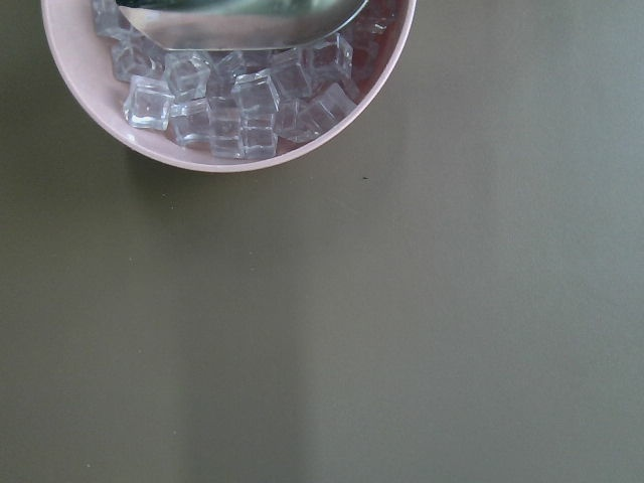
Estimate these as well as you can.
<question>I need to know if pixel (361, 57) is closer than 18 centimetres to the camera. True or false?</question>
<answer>false</answer>
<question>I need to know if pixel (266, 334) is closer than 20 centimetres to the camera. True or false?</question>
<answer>false</answer>
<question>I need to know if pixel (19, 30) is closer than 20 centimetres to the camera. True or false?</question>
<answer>false</answer>
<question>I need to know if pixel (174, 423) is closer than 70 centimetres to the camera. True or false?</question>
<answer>true</answer>
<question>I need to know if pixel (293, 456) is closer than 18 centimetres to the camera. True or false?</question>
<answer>false</answer>
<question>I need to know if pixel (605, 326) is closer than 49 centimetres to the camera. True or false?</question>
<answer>true</answer>
